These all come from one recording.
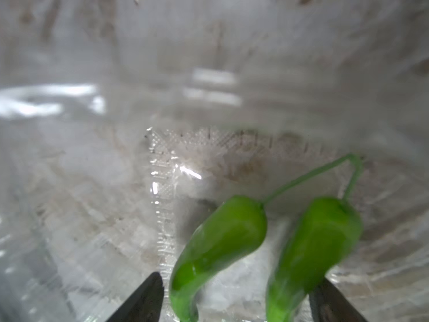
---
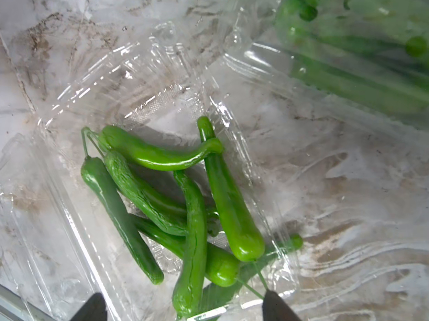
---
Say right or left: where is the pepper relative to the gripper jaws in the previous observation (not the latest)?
Right.
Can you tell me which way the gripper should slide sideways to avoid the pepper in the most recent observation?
Right.
